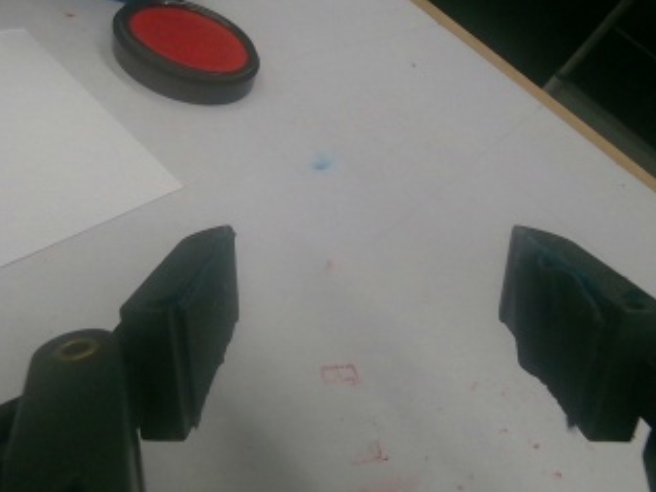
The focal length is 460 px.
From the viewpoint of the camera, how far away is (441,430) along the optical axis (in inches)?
6.15

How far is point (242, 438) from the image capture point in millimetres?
130

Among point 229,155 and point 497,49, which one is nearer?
point 229,155

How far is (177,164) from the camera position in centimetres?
18.5

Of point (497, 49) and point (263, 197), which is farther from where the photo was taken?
point (497, 49)

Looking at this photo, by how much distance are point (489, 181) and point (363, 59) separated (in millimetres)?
120

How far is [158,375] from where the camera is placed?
0.07m

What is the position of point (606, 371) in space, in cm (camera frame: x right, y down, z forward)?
(4.3, 1.9, 6.9)

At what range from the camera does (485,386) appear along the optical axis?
175 mm

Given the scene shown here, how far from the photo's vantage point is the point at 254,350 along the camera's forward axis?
0.485ft

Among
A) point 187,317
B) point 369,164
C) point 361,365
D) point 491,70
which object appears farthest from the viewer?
point 491,70

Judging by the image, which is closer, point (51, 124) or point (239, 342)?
point (239, 342)

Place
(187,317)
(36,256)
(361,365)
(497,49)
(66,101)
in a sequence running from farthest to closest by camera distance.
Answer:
(497,49)
(66,101)
(361,365)
(36,256)
(187,317)

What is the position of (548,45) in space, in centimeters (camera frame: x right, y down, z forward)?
(71.2, -65.1, 145.2)

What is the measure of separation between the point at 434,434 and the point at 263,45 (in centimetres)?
22.9

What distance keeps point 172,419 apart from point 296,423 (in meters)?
0.07

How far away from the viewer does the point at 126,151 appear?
0.585 feet

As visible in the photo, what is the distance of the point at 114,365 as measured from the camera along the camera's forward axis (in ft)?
0.20

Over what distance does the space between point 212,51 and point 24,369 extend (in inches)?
6.47

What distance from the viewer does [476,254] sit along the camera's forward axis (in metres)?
0.23

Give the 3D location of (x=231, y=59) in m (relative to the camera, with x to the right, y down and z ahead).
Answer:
(-0.047, -0.092, 0.223)

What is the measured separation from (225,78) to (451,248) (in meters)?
0.13

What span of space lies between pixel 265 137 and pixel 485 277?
0.12 metres
